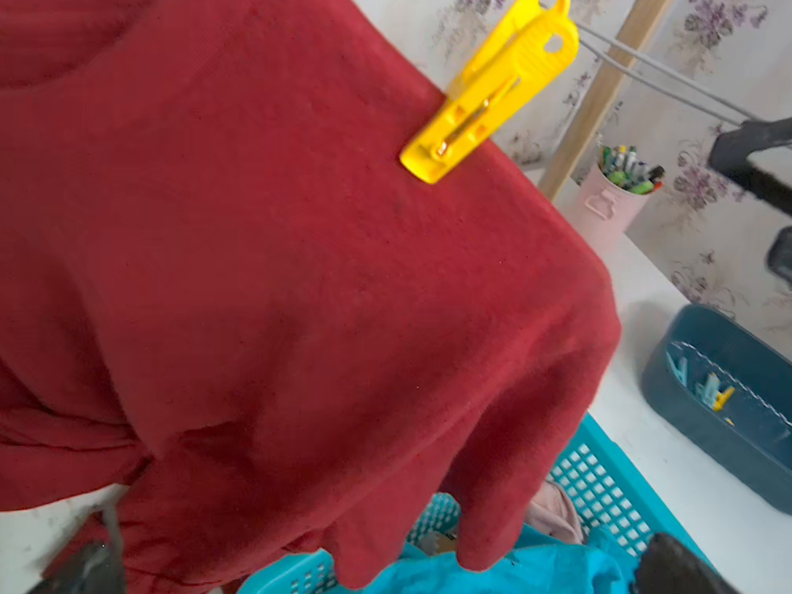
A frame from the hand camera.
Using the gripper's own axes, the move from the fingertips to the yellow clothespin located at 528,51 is 3.3 centimeters right, 7.5 centimeters up and 6.3 centimeters forward.
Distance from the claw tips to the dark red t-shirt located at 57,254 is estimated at 18.6 centimeters.
